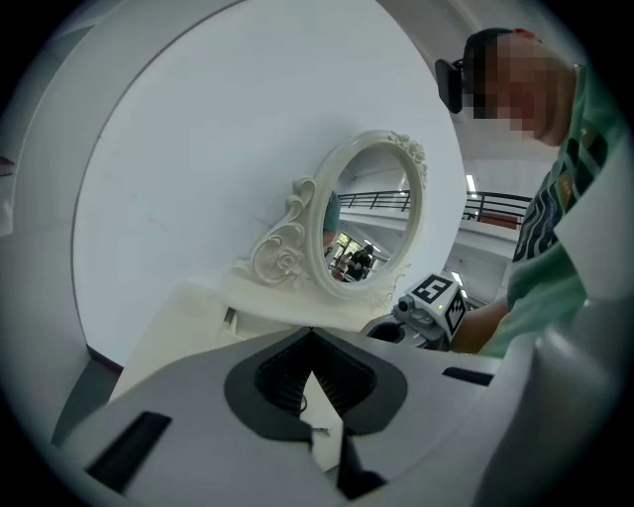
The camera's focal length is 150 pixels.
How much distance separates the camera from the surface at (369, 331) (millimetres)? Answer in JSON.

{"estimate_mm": 227}

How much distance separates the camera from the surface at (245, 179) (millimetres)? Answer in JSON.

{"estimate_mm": 322}

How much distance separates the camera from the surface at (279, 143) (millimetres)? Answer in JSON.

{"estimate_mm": 324}

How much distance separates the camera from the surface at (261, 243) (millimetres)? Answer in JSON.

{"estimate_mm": 363}

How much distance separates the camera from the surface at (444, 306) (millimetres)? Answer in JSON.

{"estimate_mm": 157}

